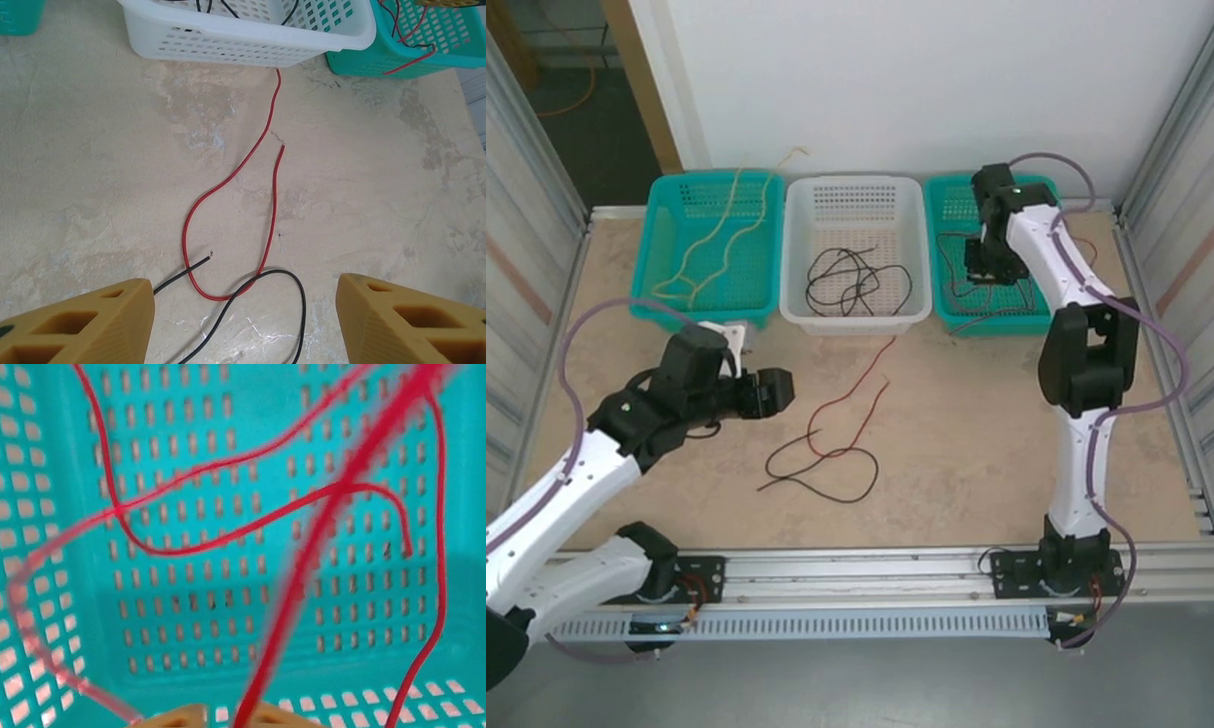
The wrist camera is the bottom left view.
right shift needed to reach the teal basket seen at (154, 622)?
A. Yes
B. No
B. No
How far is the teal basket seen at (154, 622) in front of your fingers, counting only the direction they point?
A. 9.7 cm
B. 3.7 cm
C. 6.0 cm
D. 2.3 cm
A. 9.7 cm
